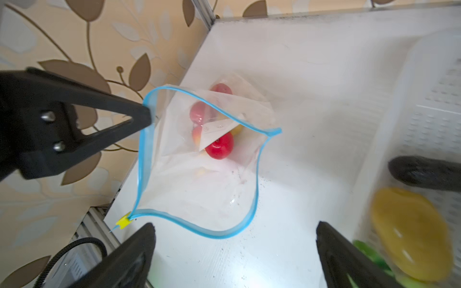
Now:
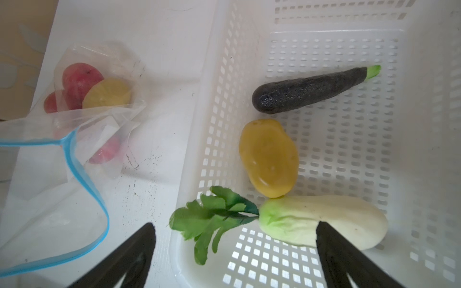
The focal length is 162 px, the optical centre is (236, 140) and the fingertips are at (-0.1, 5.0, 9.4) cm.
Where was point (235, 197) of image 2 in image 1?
[379, 259]
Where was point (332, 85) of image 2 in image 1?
out of view
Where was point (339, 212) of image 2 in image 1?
out of view
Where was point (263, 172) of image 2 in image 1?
[409, 247]
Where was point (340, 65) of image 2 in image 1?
out of view
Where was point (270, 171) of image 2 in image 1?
[418, 248]
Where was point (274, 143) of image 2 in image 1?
[428, 222]
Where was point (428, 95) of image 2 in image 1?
out of view
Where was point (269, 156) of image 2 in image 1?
[421, 234]
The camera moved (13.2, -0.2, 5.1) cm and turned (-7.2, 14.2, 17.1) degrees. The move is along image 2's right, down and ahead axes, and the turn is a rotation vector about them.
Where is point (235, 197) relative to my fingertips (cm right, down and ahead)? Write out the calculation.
In image 1: (379, 259)
Lens distortion: small
Corrected for the turn = (379, 259) rotated by (7.2, -14.2, -17.1) degrees = (333, 183)
Disparity in x = 333 - 235 = 98 px
Pixels from centre = 333 - 236 = 97 px
Depth = (focal length * move right - pixels from centre * move ahead) / disparity = (162 * 13.2 - 97 * 5.1) / 98 = (2138.4 - 494.7) / 98 = 1643.7 / 98 = 16.8 cm
Right of the camera: about -0.1 cm
Down from the camera: about 5.6 cm
From the fingertips = (right, down, depth) - fingertips = (-0.1, 5.6, 16.8) - (-0.1, 5.0, 9.4) = (0.0, 0.6, 7.4) cm
If I closed now, would that point be between the fingertips? no
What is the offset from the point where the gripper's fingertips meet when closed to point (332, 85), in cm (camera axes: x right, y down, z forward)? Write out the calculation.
In image 1: out of view, so can't triangulate
Depth: about 20.2 cm
Right of the camera: about 11.9 cm
Down from the camera: about -6.4 cm
From the fingertips = (right, down, depth) - fingertips = (11.9, -6.4, 20.2) - (-0.1, 5.0, 9.4) = (12.0, -11.4, 10.8) cm
If I closed now, would that point be between the fingertips? no
